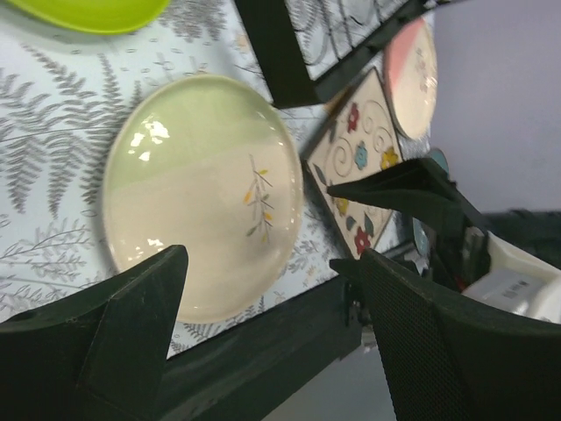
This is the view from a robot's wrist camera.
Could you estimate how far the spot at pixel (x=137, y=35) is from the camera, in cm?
About 24.2cm
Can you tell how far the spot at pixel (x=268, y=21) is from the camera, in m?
About 0.265m
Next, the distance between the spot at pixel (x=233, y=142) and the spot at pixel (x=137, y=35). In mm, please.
About 110mm
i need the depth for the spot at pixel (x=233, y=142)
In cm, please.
About 30.9cm
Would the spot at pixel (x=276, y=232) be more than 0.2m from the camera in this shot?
Yes
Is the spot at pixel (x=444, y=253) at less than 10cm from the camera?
No
